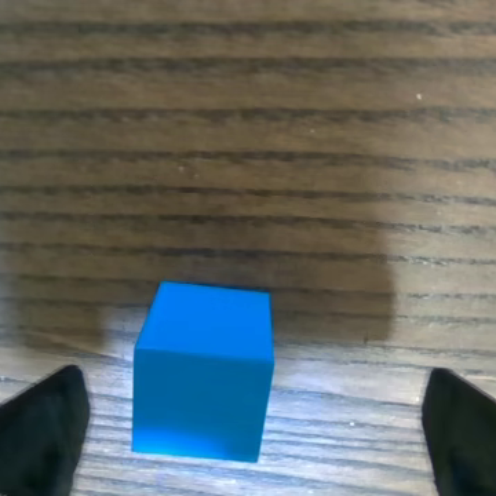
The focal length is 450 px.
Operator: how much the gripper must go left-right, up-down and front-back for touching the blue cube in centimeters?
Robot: 0.9 cm left, 1.8 cm up, 0.7 cm back
